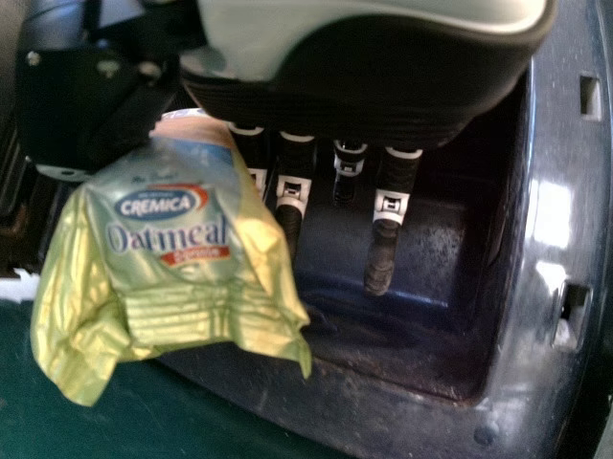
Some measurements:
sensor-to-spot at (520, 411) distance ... 10.7 centimetres.
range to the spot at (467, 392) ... 12.1 centimetres.
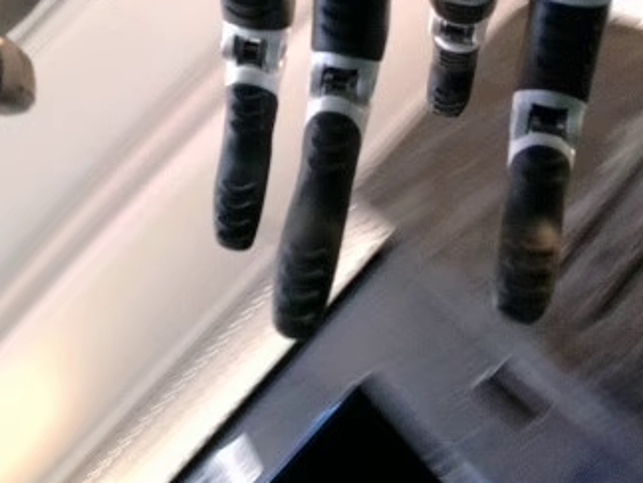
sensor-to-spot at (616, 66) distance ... 19.6 centimetres.
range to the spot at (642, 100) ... 18.4 centimetres.
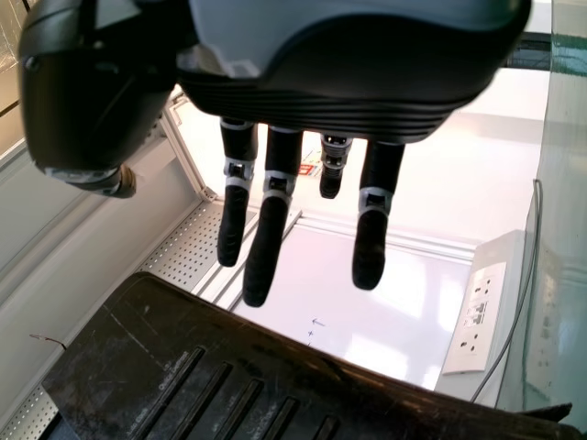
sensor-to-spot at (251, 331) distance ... 15.0 centimetres.
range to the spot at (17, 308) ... 48.2 centimetres.
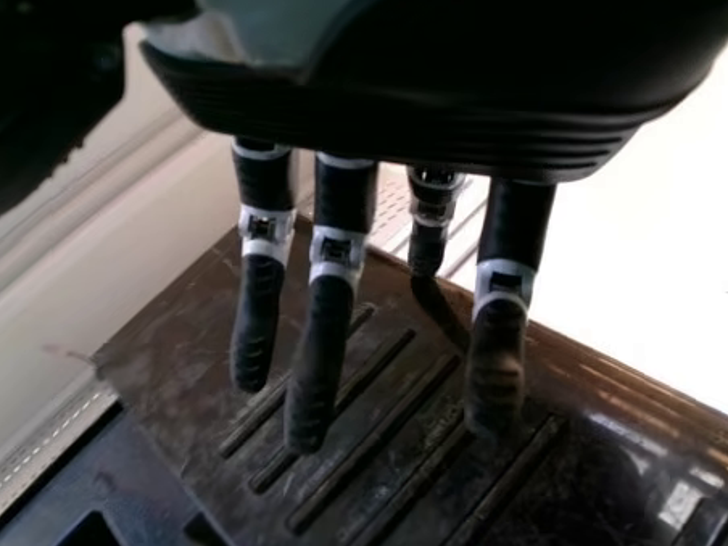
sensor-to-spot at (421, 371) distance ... 16.9 centimetres.
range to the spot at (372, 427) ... 16.2 centimetres.
